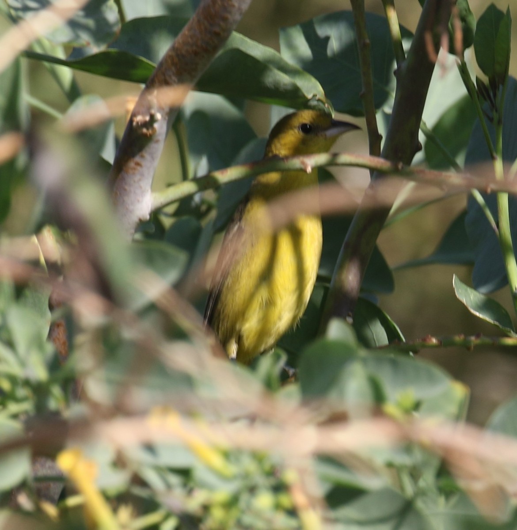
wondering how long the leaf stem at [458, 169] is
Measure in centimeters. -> It's 5.0 centimeters long.
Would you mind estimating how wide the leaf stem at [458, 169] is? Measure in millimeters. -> The leaf stem at [458, 169]: about 2 millimeters.
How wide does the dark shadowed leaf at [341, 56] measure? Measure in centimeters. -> Maybe 3.7 centimeters.
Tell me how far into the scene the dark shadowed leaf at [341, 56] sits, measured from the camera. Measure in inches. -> Close to 18.2 inches.
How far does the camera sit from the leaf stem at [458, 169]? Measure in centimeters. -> The leaf stem at [458, 169] sits about 41.9 centimeters away.
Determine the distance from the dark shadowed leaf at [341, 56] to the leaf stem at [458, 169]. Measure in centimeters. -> Straight line: 7.8 centimeters.
